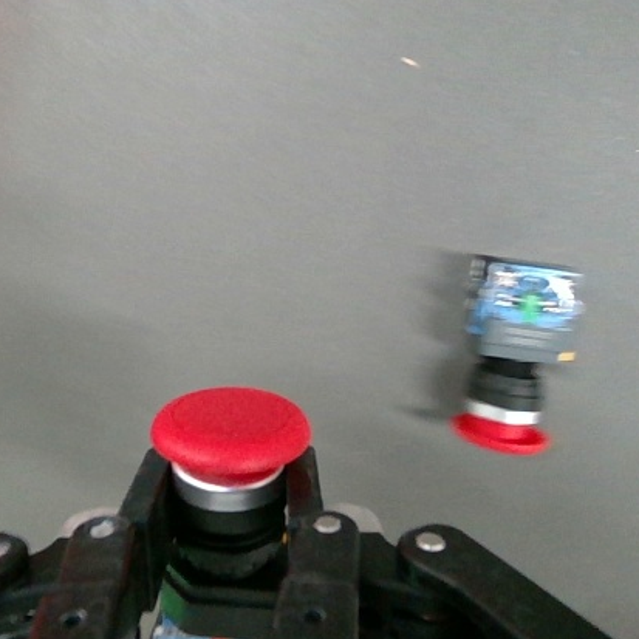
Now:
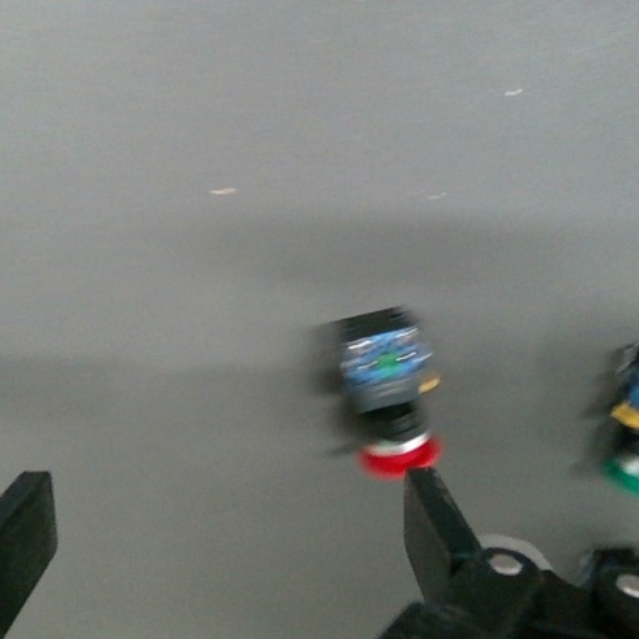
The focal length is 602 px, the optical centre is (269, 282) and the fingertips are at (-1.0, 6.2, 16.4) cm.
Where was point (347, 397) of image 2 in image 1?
[470, 335]
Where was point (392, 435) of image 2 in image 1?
[502, 396]
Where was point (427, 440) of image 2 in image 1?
[536, 423]
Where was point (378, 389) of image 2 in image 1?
[510, 332]
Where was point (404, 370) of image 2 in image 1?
[546, 323]
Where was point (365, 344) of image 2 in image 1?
[515, 275]
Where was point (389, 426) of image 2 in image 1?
[503, 384]
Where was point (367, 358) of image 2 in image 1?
[511, 292]
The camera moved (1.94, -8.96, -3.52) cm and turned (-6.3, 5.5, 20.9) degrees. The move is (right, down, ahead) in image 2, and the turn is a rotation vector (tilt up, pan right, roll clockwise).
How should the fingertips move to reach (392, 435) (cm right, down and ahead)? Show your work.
Same point in image 1: (502, 396)
Lens distortion: small
Corrected for the turn = (502, 396) rotated by (6.3, -5.5, -20.9) degrees = (450, 251)
Parallax in y = 251 − 435 = -184 px
Pixels from centre = 251 − 282 = -31 px
Depth = (focal length × move down − pixels from centre × move ahead) / parallax = (602 × (-8.96) − (-31) × (-3.52)) / (-184) = (-5393.92 − 109.12) / (-184) = -5503.04 / (-184) = 29.9 cm
Right of the camera = (x − centre x) × depth / focal length = (392 − 269) × 29.9 / 602 = 6.1 cm
Down from the camera = (y − centre y) × depth / focal length = (435 − 282) × 29.9 / 602 = 7.6 cm
Offset = (right, down, depth) − fingertips = (6.1, 7.6, 29.9) − (-1.0, 6.2, 16.4) = (7.1, 1.4, 13.5) cm
Between the fingers? no
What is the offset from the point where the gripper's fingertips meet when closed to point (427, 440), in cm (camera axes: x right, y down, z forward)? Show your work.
Same point in image 1: (536, 423)
Lens distortion: small
Corrected for the turn = (536, 423) rotated by (6.3, -5.5, -20.9) degrees = (487, 263)
Parallax in y = 263 − 440 = -177 px
Pixels from centre = 263 − 282 = -19 px
Depth = (focal length × move down − pixels from centre × move ahead) / parallax = (602 × (-8.96) − (-19) × (-3.52)) / (-177) = (-5393.92 − 66.88) / (-177) = -5460.8 / (-177) = 30.9 cm
Right of the camera = (x − centre x) × depth / focal length = (427 − 269) × 30.9 / 602 = 8.1 cm
Down from the camera = (y − centre y) × depth / focal length = (440 − 282) × 30.9 / 602 = 8.1 cm
Offset = (right, down, depth) − fingertips = (8.1, 8.1, 30.9) − (-1.0, 6.2, 16.4) = (9.1, 1.9, 14.5) cm
Between the fingers? no
